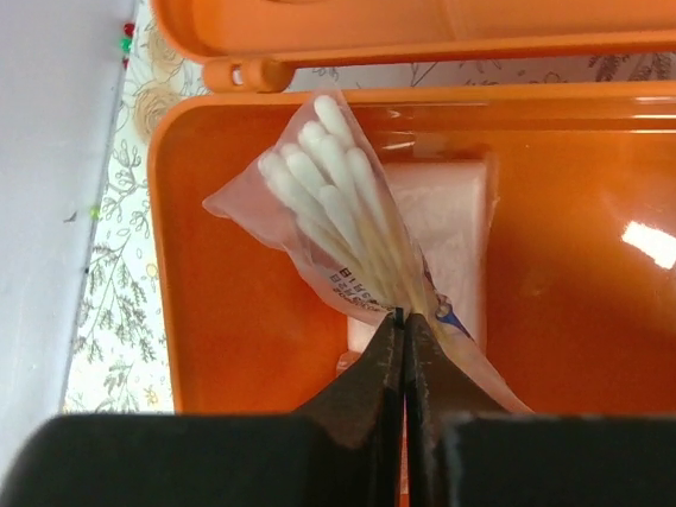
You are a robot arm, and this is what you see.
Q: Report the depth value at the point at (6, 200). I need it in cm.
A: Roughly 31.3 cm
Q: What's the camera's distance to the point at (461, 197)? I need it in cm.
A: Roughly 22.3 cm
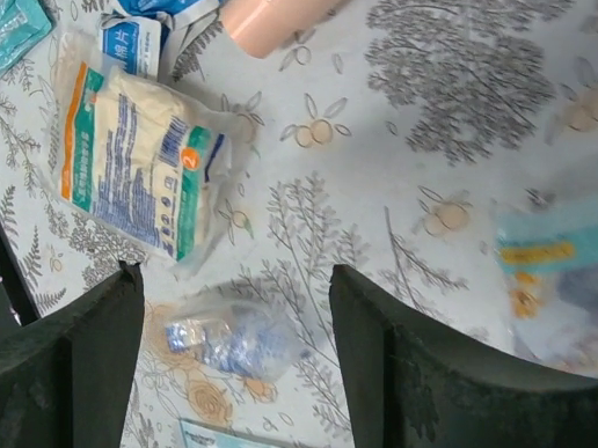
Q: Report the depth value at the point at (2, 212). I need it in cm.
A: Roughly 30.5 cm
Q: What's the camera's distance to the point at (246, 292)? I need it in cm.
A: Roughly 24.8 cm
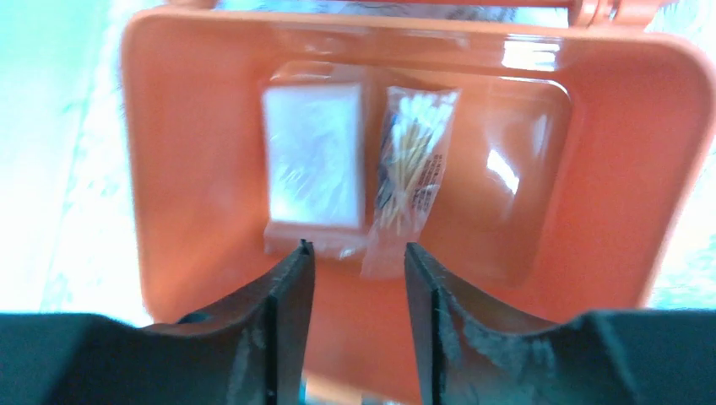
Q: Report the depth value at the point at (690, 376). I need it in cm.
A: Roughly 3.0 cm
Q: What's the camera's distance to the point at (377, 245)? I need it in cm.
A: Roughly 25.3 cm
